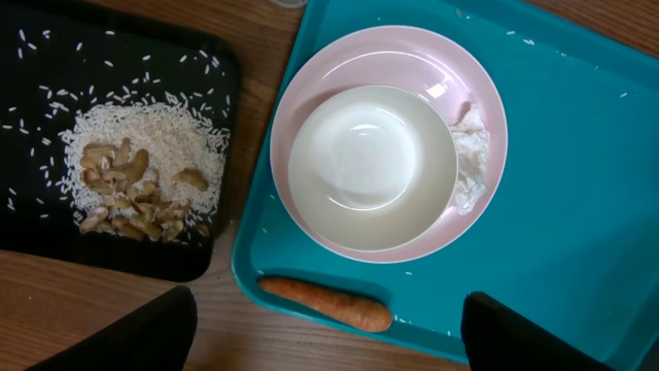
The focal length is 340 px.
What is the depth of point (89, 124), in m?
0.265
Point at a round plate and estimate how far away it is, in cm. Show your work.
Pixel: (404, 57)
Edge pixels: (307, 62), (470, 225)
Size in pixels = sqrt((470 - 307)^2 + (225 - 62)^2) = 231 px
Actual size: about 18.4 cm
Depth = focal length * actual size / size in pixels = 340 * 18.4 / 231 = 27.1 cm
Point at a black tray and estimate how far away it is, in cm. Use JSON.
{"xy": [56, 67], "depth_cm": 25.6}
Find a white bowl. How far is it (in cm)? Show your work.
Pixel: (374, 159)
Edge pixels: (288, 168), (457, 168)
Size in pixels = 457 - 288 = 169 px
Actual size: about 12.5 cm
Depth = focal length * actual size / size in pixels = 340 * 12.5 / 169 = 25.1 cm
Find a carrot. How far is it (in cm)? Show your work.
Pixel: (355, 310)
Edge pixels: (267, 277), (390, 324)
Size in pixels = sqrt((390 - 267)^2 + (324 - 277)^2) = 132 px
Actual size: about 11.8 cm
Depth = focal length * actual size / size in pixels = 340 * 11.8 / 132 = 30.4 cm
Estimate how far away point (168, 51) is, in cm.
25.7
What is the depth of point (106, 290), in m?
0.306
